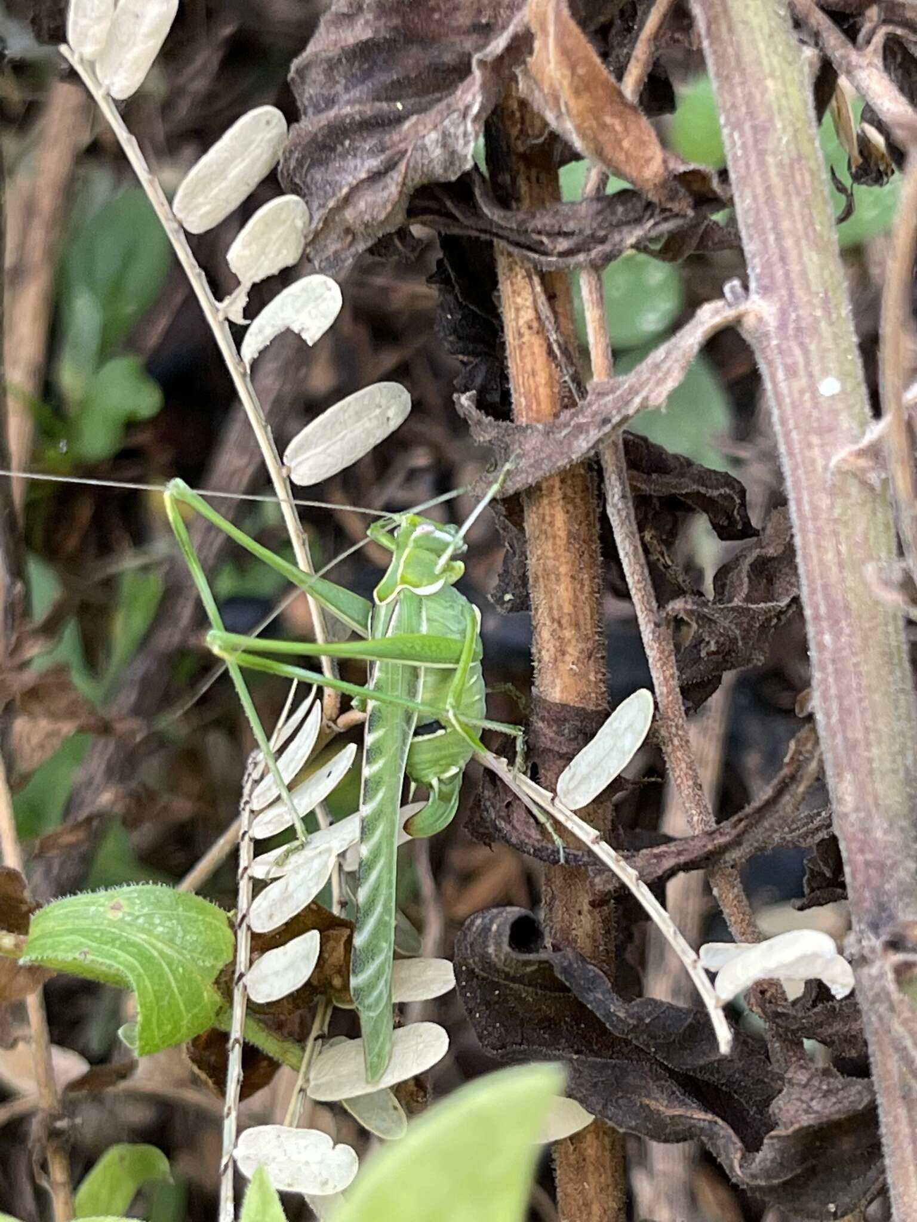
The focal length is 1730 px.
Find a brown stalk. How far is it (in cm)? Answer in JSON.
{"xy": [639, 565], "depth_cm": 14.2}
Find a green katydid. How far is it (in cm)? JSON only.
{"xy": [396, 705], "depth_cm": 15.8}
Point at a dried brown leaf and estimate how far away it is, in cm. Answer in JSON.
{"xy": [668, 1070], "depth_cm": 13.5}
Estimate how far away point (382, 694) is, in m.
0.156
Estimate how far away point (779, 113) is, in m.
0.124
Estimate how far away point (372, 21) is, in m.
0.137
